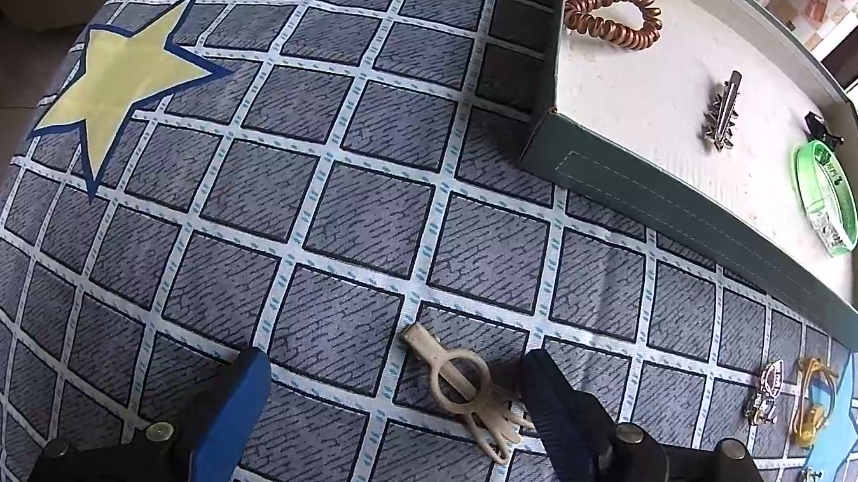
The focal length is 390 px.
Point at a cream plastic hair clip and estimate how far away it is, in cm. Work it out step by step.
Pixel: (487, 401)
Endpoints: (442, 408), (487, 366)
Span in pixels = √((487 − 442)² + (408 − 366)²) = 62 px
Real span ≈ 1.9 cm
Distance = focal length × real span / span in pixels = 390 × 1.9 / 62 = 12.0 cm
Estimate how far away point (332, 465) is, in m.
0.11
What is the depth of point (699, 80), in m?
0.15
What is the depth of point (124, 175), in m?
0.14
